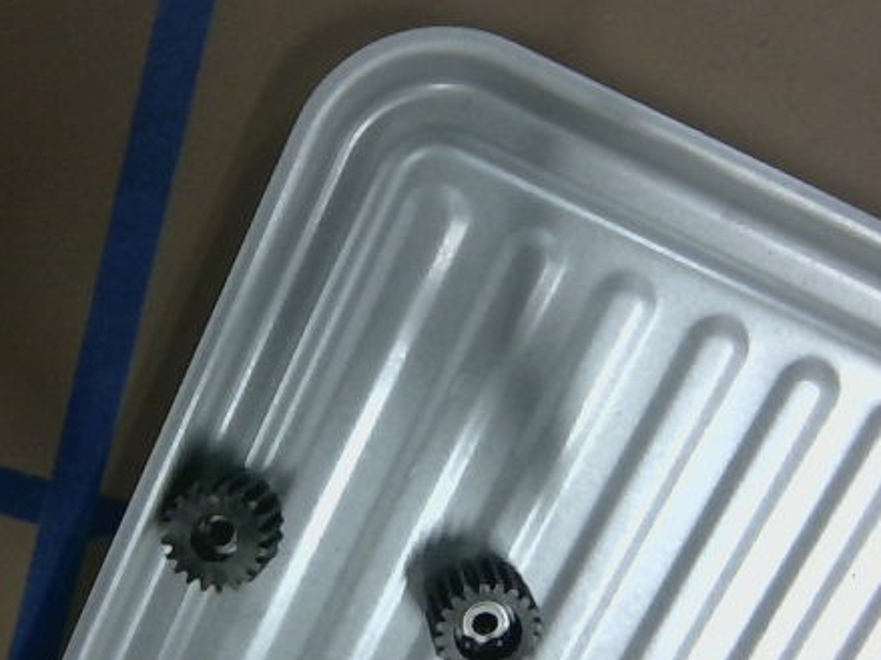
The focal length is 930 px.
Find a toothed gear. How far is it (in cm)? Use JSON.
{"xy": [219, 536], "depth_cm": 17.7}
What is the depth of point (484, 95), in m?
0.171
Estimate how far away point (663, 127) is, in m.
0.168
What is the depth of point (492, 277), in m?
0.179
